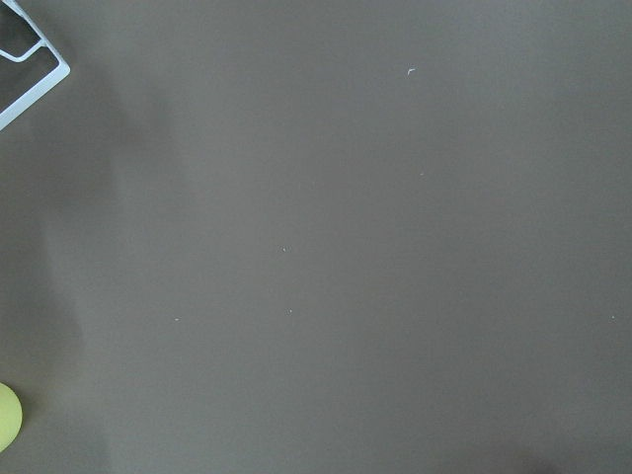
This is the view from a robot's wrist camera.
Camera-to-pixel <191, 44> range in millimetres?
371mm or so.
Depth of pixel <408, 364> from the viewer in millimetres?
358mm, roughly.
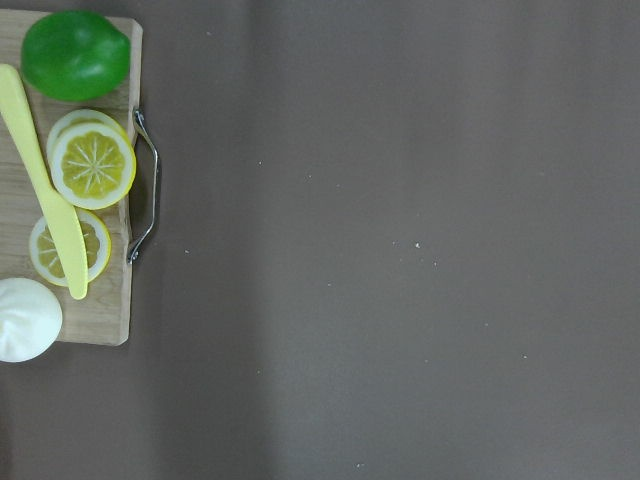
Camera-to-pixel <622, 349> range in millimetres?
361mm or so.
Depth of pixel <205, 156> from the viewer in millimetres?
349mm, roughly.
